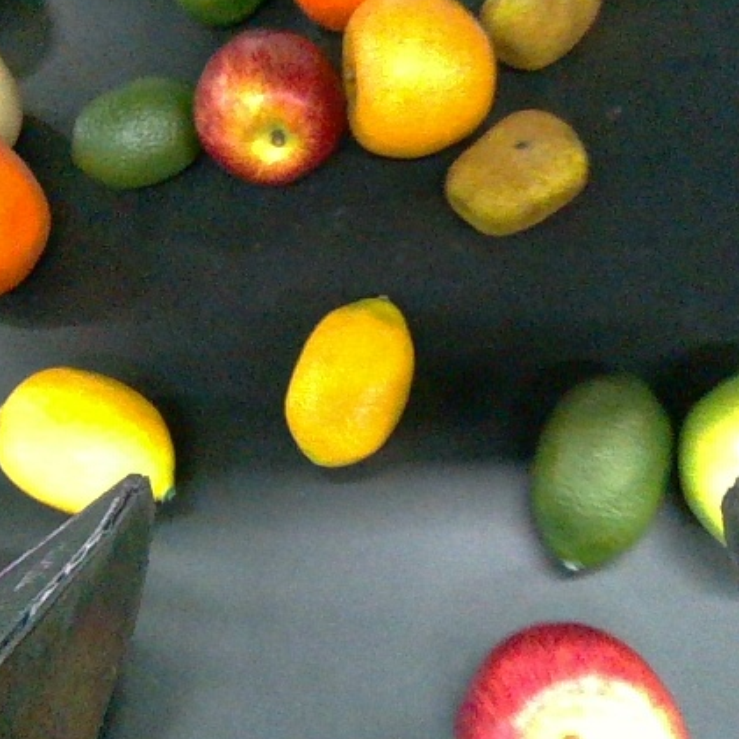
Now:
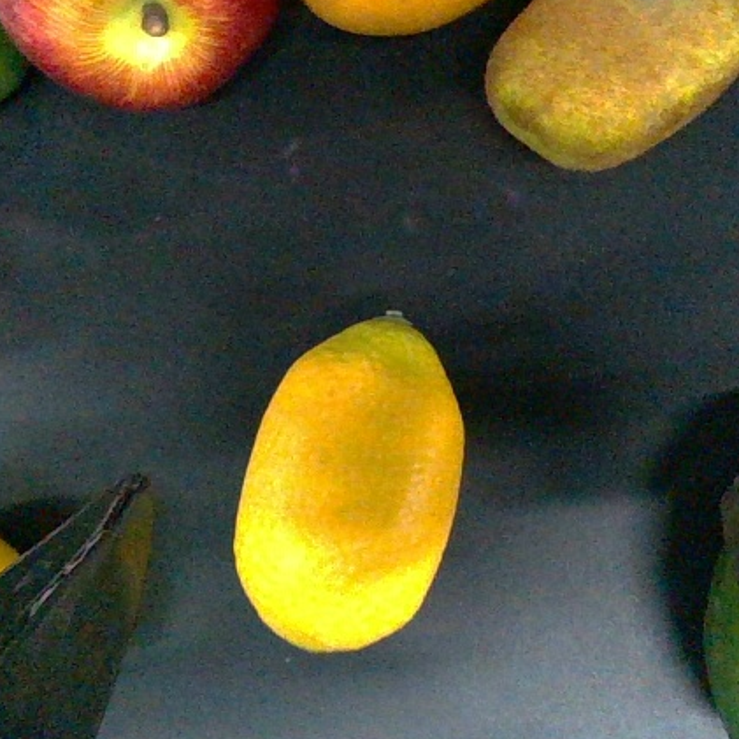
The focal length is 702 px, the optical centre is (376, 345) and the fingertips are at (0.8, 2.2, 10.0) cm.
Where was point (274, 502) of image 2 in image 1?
[307, 380]
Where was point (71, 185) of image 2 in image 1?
[210, 223]
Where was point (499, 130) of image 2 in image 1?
[452, 211]
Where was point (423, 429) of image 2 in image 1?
[392, 352]
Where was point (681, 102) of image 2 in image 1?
[539, 201]
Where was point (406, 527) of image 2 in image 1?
[376, 400]
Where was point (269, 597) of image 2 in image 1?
[299, 430]
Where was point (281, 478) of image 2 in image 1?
[313, 368]
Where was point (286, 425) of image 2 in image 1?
[318, 343]
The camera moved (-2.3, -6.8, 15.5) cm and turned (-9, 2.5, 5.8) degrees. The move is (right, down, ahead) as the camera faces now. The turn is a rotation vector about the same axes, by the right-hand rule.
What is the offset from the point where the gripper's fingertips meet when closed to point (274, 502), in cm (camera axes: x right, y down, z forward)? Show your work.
Match in image 1: (307, 380)
Lens distortion: small
Without the rotation = (307, 380) rotated by (9, -2.5, -5.8) degrees = (274, 278)
Parallax in y = 278 - 502 = -224 px
Pixels from centre = 278 - 345 = -67 px
Depth = (focal length · move down - pixels from centre · move ahead) / parallax = (702 · (-6.8) - (-67) · 15.5) / (-224) = (-4773.6 - (-1038.5)) / (-224) = -3735.1 / (-224) = 16.7 cm
Right of the camera = (x - centre x) · depth / focal length = (274 - 376) · 16.7 / 702 = -2.4 cm
Down from the camera = (y - centre y) · depth / focal length = (502 - 345) · 16.7 / 702 = 3.7 cm
Offset = (right, down, depth) - fingertips = (-2.4, 3.7, 16.7) - (0.8, 2.2, 10.0) = (-3.2, 1.5, 6.7) cm
Between the fingers? no
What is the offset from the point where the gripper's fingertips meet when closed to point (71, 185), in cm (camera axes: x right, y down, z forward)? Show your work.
Match in image 1: (210, 223)
Lens distortion: small
Without the rotation = (210, 223) rotated by (9, -2.5, -5.8) degrees = (152, 123)
Parallax in x = 152 - 71 = 81 px
Pixels from centre = 152 - 376 = -224 px
Depth = (focal length · move right - pixels from centre · move ahead) / parallax = (702 · (-2.3) - (-224) · 15.5) / 81 = (-1614.6 - (-3472)) / 81 = 1857.4 / 81 = 22.9 cm
Right of the camera = (x - centre x) · depth / focal length = (71 - 376) · 22.9 / 702 = -9.9 cm
Down from the camera = (y - centre y) · depth / focal length = (185 - 345) · 22.9 / 702 = -5.2 cm
Offset = (right, down, depth) - fingertips = (-9.9, -5.2, 22.9) - (0.8, 2.2, 10.0) = (-10.7, -7.4, 12.9) cm
Between the fingers? no
